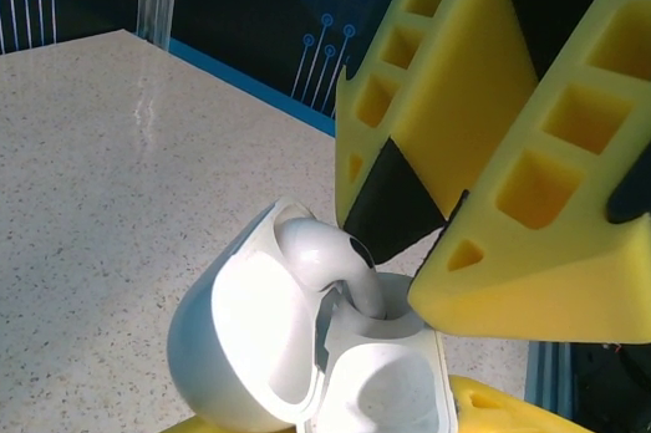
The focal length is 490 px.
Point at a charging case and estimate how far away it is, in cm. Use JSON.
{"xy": [271, 353], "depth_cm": 6.2}
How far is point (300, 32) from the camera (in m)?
0.726
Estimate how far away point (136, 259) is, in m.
0.420
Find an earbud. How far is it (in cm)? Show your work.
Pixel: (324, 255)
Edges: (323, 289), (349, 234)
Apparent size = √((349 - 323)² + (289 - 234)²) = 61 px
Physical size ≈ 1.1 cm
Depth = focal length × physical size / apparent size = 490 × 1.1 / 61 = 8.8 cm
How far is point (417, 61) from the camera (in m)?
0.092
